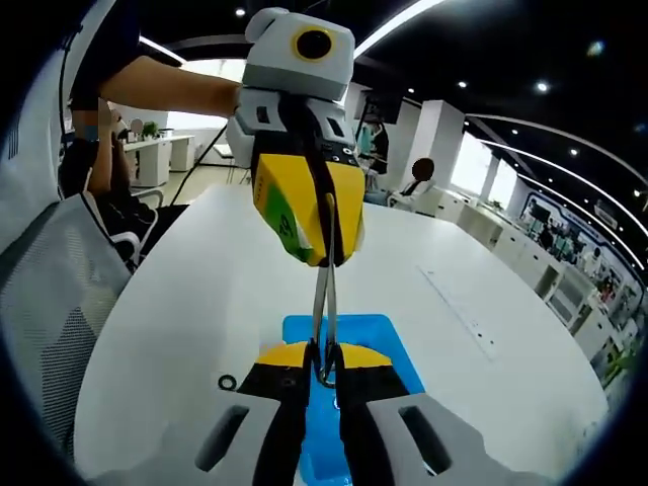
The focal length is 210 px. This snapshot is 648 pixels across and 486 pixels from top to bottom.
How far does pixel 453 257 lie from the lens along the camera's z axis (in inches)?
23.78

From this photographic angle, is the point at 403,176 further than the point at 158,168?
Yes

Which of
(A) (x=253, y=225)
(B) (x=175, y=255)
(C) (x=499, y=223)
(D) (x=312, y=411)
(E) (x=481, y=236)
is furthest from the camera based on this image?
(E) (x=481, y=236)

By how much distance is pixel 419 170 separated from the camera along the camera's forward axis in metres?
1.932

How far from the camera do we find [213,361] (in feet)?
0.599

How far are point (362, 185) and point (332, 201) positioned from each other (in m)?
0.021

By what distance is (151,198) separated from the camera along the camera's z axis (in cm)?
197.2

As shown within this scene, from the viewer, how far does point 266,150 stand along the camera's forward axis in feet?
0.284

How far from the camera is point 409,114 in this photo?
3.755 m

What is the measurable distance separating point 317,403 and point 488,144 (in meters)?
6.252

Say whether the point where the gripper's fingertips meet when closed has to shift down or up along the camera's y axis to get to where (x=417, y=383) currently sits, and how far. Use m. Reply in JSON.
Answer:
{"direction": "down", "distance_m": 0.069}

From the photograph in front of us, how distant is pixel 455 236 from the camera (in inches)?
32.58

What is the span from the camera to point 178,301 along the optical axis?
235 mm

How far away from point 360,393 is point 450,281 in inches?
19.22

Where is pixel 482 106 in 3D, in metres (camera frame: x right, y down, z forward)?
(2.964, -2.675, 2.570)

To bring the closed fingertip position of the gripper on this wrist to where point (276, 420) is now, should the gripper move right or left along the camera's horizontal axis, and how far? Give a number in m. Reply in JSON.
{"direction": "left", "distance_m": 0.019}

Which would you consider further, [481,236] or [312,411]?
[481,236]

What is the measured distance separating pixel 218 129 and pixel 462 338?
4.706m

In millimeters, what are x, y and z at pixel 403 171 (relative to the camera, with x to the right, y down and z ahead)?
(1692, -1669, 4294)

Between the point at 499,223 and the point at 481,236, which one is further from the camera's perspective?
the point at 481,236

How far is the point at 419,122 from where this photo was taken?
365.4 cm

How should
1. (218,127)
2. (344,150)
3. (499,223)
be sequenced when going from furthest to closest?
(218,127) > (499,223) > (344,150)

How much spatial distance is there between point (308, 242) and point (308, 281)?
0.915ft

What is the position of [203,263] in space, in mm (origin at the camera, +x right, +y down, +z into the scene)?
(-207, 28, 316)

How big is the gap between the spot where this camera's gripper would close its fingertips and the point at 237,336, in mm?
153

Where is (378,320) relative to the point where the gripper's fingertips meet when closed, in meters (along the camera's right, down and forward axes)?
(0.057, 0.024, 0.111)

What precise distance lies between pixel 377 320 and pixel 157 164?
353.2 centimetres
